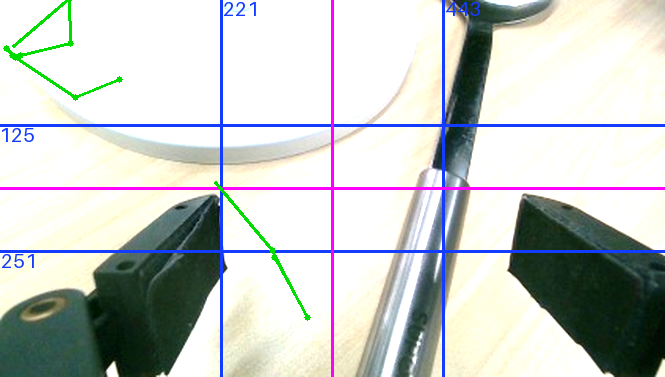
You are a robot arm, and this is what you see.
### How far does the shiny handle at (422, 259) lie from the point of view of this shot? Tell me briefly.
It's 5.0 inches away.

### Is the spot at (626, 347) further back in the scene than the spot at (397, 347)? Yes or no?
no

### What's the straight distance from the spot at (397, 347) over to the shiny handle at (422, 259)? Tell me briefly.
Roughly 1.3 inches.

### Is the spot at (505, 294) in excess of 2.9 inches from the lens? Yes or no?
yes

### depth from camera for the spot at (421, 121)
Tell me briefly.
About 6.9 inches from the camera.

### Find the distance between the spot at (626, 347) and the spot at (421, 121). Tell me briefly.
Around 5.2 inches.

